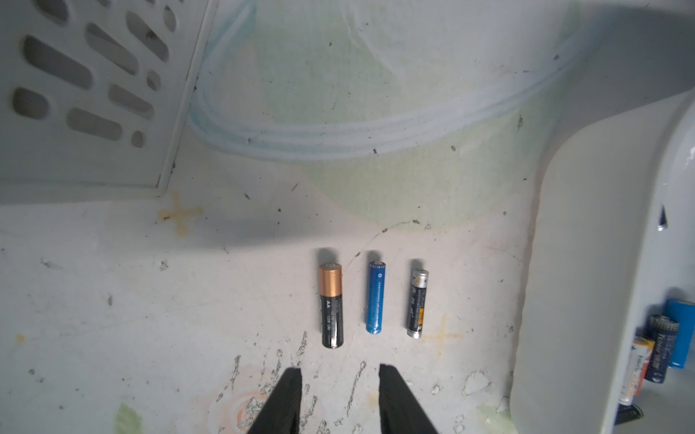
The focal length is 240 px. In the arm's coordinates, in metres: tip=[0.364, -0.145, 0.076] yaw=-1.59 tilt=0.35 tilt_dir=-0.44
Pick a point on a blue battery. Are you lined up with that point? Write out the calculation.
Blue battery: at (377, 267)
Where the gripper would land: (328, 304)
Error right in the image ≈ 0.031 m
Error up in the image ≈ 0.019 m
Image right, in the arm's axes = (cos(yaw), sin(yaw)) = (cos(-1.59), sin(-1.59)) = (-0.019, -1.000)
Image up, in the arm's axes = (-sin(yaw), cos(yaw)) = (1.000, -0.019)
Move = error right × image right + error up × image up = 0.031 × (-0.019, -1.000) + 0.019 × (1.000, -0.019) = (0.018, -0.031) m
Goal = tip + move = (0.364, -0.145) + (0.018, -0.031) = (0.382, -0.176) m
Distance to move = √(0.018² + (-0.031)²) = 0.036 m
Lined up (within 0.02 m)? 0.036 ≥ 0.02, so no
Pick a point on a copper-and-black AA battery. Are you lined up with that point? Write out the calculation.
Copper-and-black AA battery: at (331, 270)
Where the gripper would land: (328, 304)
Error right in the image ≈ 0.002 m
Error up in the image ≈ 0.019 m
Image right, in the arm's axes = (cos(yaw), sin(yaw)) = (cos(-1.59), sin(-1.59)) = (-0.019, -1.000)
Image up, in the arm's axes = (-sin(yaw), cos(yaw)) = (1.000, -0.019)
Move = error right × image right + error up × image up = 0.002 × (-0.019, -1.000) + 0.019 × (1.000, -0.019) = (0.019, -0.002) m
Goal = tip + move = (0.364, -0.145) + (0.019, -0.002) = (0.383, -0.147) m
Distance to move = √(0.019² + (-0.002)²) = 0.019 m
Lined up (within 0.02 m)? 0.019 < 0.02, so yes
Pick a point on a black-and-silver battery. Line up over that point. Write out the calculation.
Black-and-silver battery: at (421, 275)
Where the gripper would land: (328, 304)
Error right in the image ≈ 0.060 m
Error up in the image ≈ 0.013 m
Image right, in the arm's axes = (cos(yaw), sin(yaw)) = (cos(-1.59), sin(-1.59)) = (-0.019, -1.000)
Image up, in the arm's axes = (-sin(yaw), cos(yaw)) = (1.000, -0.019)
Move = error right × image right + error up × image up = 0.060 × (-0.019, -1.000) + 0.013 × (1.000, -0.019) = (0.012, -0.060) m
Goal = tip + move = (0.364, -0.145) + (0.012, -0.060) = (0.376, -0.205) m
Distance to move = √(0.012² + (-0.060)²) = 0.061 m
Lined up before the move (within 0.02 m)? 0.061 ≥ 0.02, so no
